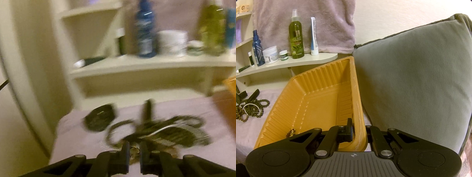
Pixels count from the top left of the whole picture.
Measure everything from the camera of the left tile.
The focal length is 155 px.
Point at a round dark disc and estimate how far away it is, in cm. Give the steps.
Pixel: (99, 119)
Edges: (84, 126), (115, 111)
Apparent span = sqrt((115 - 84)**2 + (126 - 111)**2) = 34 px
Actual span ~ 6.8 cm
Distance from the camera = focal length * actual span / apparent span = 155 * 6.8 / 34 = 31.0 cm
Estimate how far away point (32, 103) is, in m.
0.38
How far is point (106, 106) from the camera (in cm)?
31.1
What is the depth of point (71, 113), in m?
0.34
